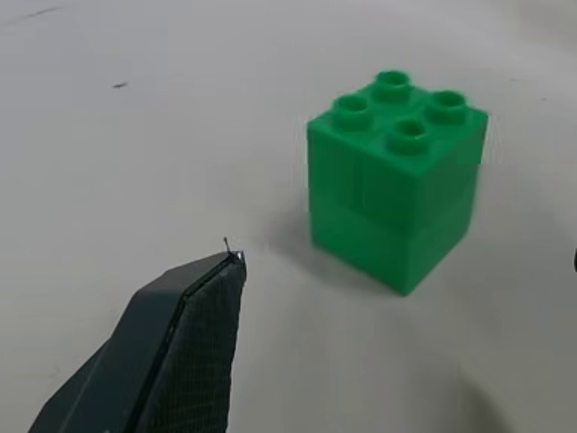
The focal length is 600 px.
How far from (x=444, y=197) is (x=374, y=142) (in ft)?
0.070

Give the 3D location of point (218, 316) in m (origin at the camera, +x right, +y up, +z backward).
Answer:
(-0.010, -0.015, -0.087)

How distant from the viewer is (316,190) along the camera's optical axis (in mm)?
141

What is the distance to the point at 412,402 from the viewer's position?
117 mm

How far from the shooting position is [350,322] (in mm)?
136

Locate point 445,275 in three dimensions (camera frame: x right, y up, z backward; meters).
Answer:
(0.040, -0.015, -0.147)

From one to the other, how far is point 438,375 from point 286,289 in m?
0.043

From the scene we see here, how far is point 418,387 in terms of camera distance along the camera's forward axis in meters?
0.120

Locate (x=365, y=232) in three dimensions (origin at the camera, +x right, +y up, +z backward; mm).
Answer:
(18, -4, -137)

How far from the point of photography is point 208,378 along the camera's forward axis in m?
0.080

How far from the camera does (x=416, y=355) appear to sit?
0.417 feet

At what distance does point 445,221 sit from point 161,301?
0.272 feet

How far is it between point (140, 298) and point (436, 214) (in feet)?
0.254

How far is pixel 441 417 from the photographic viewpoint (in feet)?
0.373

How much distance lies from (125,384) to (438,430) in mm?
70

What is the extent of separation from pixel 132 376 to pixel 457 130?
0.093 m

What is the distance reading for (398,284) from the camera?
140 mm

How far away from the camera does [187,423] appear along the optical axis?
71 millimetres
